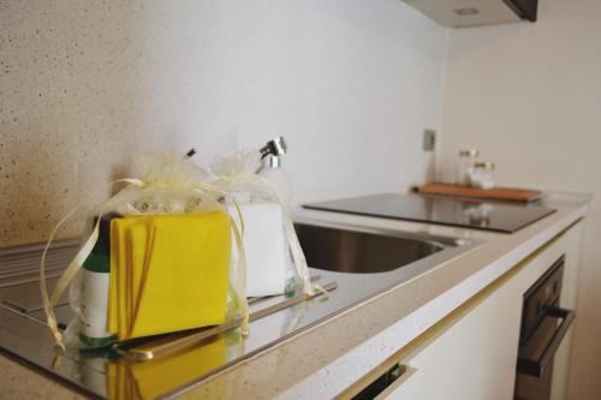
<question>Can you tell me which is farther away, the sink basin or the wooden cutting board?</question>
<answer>The wooden cutting board</answer>
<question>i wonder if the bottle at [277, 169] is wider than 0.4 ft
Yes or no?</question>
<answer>No</answer>
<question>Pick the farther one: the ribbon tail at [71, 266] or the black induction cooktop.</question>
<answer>The black induction cooktop</answer>
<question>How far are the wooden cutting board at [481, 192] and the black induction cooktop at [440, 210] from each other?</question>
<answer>1.6 ft</answer>
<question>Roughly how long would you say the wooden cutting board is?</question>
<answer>1.3 ft</answer>
